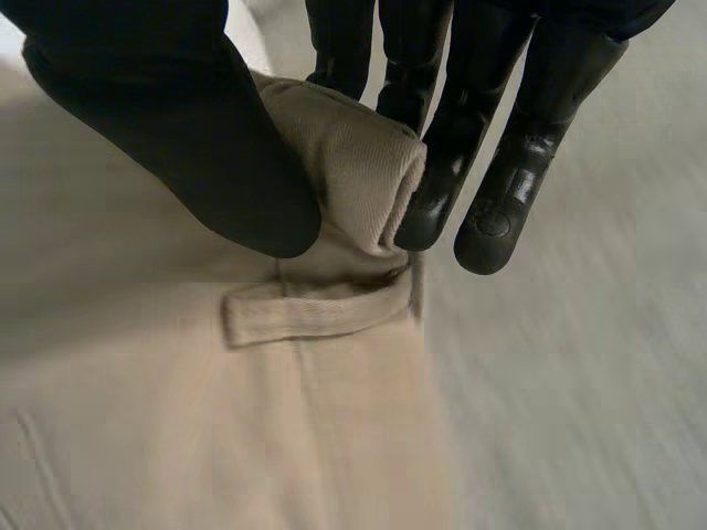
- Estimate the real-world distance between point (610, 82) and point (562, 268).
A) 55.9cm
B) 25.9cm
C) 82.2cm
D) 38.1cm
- B)
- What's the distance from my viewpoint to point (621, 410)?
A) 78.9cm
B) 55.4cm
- B)
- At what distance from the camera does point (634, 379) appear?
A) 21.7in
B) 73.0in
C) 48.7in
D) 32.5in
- A)
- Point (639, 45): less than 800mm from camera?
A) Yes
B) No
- A)
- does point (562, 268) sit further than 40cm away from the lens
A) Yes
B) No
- A)
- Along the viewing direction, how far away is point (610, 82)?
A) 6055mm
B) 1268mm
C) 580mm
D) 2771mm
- C)
